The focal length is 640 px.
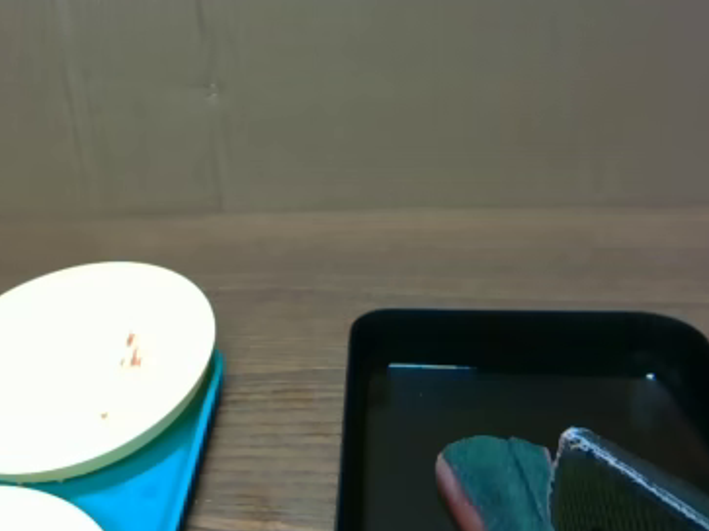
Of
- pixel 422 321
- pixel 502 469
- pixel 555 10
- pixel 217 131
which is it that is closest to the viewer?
pixel 502 469

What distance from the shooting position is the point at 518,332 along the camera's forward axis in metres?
0.392

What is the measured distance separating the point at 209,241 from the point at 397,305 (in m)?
0.201

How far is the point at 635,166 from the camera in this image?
613 millimetres

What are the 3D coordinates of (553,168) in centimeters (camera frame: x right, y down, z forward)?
(17.9, -9.0, 61.6)

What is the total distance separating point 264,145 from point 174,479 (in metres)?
0.366

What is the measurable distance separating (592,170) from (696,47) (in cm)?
12.5

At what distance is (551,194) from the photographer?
24.67 inches

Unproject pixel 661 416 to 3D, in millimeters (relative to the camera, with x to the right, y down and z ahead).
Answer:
(159, 79, 370)

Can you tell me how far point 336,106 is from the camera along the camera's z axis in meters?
0.593

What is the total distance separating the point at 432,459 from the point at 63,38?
1.656ft

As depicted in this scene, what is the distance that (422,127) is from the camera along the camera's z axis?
601 millimetres

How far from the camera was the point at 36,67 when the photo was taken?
58.0 cm

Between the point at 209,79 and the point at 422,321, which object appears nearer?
the point at 422,321

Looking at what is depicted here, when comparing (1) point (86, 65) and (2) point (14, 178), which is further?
(2) point (14, 178)

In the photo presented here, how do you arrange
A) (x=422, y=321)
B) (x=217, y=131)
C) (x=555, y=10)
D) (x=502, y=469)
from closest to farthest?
(x=502, y=469), (x=422, y=321), (x=555, y=10), (x=217, y=131)

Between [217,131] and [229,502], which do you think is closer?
[229,502]

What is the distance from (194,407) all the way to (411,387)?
0.422 feet

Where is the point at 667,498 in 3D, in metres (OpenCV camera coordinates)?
(0.034, 0.026, 0.079)

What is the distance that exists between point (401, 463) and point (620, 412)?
124mm

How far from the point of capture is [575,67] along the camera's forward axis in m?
0.574

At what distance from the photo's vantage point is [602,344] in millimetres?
393

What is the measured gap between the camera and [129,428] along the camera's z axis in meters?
0.346
